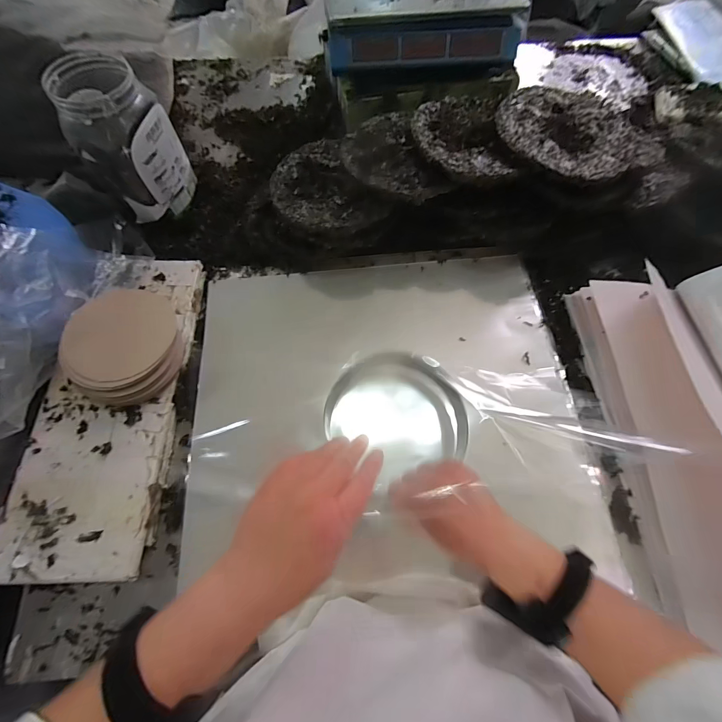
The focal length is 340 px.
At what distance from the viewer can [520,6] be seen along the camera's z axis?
1.884 ft

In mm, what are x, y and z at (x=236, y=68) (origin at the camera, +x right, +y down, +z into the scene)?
(-301, -705, 814)

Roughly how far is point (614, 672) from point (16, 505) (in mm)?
636

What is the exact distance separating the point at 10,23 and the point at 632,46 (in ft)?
4.220

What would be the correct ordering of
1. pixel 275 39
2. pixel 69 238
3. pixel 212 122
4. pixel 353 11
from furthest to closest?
pixel 275 39
pixel 212 122
pixel 353 11
pixel 69 238

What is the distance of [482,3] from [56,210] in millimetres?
753

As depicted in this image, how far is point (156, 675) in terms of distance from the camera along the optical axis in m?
0.197

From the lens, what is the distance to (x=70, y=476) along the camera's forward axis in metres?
0.426

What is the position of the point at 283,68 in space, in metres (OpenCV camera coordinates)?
(-0.187, -0.710, 0.818)

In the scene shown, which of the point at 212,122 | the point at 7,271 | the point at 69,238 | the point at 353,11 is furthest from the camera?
the point at 212,122

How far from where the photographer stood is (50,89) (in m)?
0.436

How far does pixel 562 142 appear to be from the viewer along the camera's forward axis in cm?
47.7

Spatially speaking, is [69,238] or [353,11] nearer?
[69,238]

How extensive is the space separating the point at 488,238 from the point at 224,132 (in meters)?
0.601

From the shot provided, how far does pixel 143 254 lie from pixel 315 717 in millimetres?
608

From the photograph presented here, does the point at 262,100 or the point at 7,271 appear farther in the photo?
the point at 262,100

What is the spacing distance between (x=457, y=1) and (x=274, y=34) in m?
1.550

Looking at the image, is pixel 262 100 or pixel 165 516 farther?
pixel 262 100

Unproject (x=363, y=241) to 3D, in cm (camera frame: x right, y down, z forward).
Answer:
(0.3, -17.9, 50.7)

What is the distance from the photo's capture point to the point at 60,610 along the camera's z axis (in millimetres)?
393

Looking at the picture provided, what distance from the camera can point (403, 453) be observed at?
1.454 ft

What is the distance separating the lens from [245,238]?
1.898 feet

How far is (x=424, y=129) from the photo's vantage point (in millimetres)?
494
